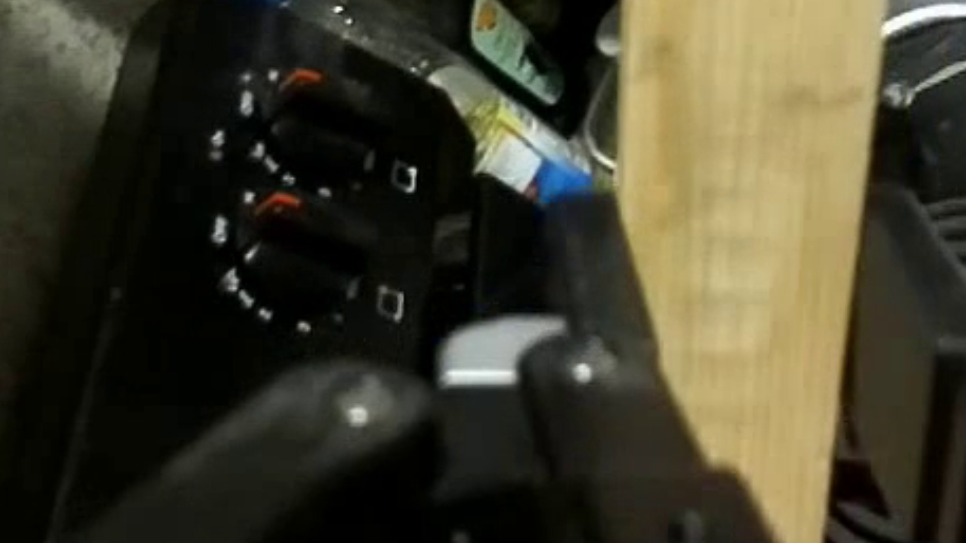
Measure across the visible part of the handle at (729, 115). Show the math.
True span ~ 2.4 cm
Opposite edges: (620, 108), (871, 125)
Apparent span = sqrt((871 - 620)**2 + (125 - 108)**2) = 252 px
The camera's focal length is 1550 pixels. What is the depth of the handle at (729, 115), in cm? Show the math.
Depth = focal length * true span / apparent span = 1550 * 2.4 / 252 = 14.8 cm
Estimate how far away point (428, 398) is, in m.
0.12
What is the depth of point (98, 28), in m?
0.80
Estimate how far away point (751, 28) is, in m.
0.15
